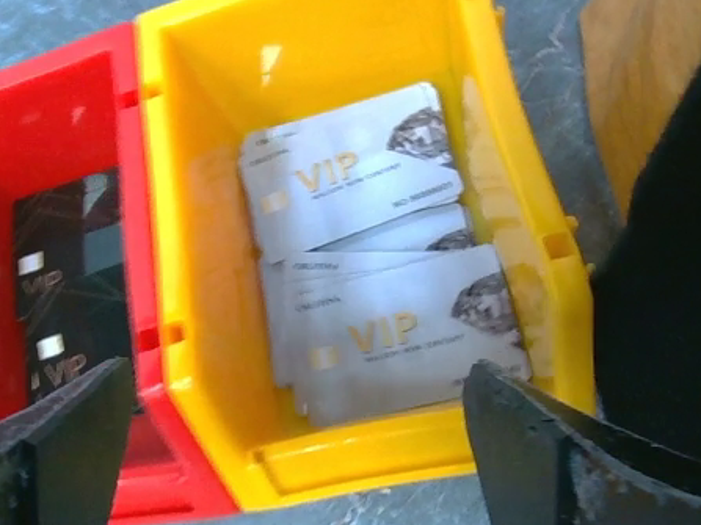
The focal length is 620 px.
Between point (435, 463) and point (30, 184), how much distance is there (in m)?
0.226

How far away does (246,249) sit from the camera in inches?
9.90

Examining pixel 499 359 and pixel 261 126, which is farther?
pixel 261 126

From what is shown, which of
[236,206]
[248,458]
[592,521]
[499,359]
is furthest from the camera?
[236,206]

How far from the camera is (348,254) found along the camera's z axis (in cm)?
25.2

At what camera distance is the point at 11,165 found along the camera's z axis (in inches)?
10.71

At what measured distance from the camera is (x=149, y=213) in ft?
0.657

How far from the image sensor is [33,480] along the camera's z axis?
90mm

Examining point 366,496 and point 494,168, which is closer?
point 494,168

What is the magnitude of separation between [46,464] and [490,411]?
0.287 feet

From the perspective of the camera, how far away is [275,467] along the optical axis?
199mm

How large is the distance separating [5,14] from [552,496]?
0.400m

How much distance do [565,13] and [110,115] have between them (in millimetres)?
202

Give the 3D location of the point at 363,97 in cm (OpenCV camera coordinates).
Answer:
(0.5, -7.1, 27.4)

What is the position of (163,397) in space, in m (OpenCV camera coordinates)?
(-0.057, 0.041, 0.180)

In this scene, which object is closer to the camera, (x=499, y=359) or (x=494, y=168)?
(x=494, y=168)

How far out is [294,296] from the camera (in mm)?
250

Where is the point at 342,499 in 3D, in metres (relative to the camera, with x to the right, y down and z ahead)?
(-0.003, 0.093, 0.235)

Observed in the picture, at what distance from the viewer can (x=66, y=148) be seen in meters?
0.270

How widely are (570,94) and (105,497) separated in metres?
0.238

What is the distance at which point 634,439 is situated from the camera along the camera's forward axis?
0.319 feet

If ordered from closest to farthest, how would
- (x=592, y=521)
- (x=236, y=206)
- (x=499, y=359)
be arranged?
(x=592, y=521)
(x=499, y=359)
(x=236, y=206)
